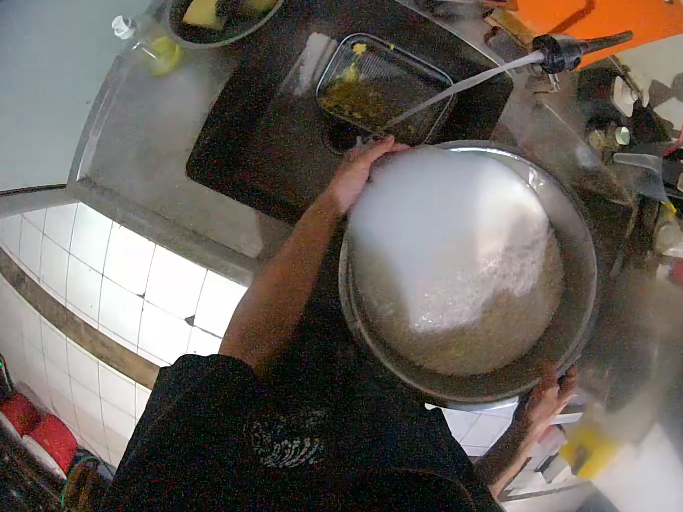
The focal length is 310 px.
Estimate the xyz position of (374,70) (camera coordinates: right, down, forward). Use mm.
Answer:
(62, -452, 653)

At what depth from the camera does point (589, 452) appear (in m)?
1.45

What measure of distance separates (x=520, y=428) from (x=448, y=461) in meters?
0.11

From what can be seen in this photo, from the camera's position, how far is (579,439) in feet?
4.87

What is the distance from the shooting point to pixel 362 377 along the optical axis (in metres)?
0.37

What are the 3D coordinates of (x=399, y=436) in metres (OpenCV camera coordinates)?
(0.065, 0.225, 0.332)

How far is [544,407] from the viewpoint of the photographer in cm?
29.7

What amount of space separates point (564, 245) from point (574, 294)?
0.284 ft

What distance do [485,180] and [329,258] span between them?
258mm

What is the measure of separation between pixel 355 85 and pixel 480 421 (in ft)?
6.75

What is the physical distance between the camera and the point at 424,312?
44.8cm

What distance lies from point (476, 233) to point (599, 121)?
0.48 meters

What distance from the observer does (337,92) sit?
0.68 m

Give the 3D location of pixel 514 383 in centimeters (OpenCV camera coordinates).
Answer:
(28.4, 21.7, 42.9)

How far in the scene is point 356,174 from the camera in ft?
1.38

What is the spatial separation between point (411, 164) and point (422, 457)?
1.322 ft

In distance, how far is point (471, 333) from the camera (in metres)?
0.44

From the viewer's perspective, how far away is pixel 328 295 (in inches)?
16.34
